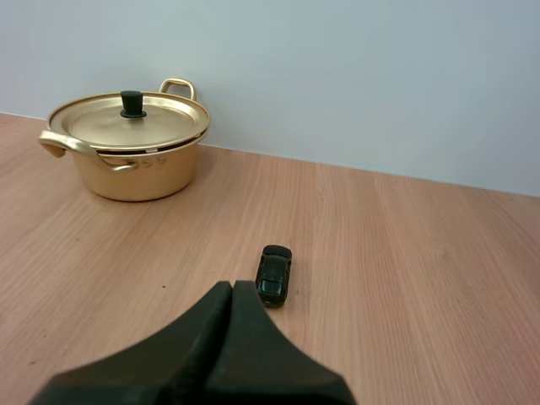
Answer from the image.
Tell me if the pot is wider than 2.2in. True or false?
True.
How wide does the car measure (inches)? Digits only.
1.1
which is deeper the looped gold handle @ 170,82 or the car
looped gold handle
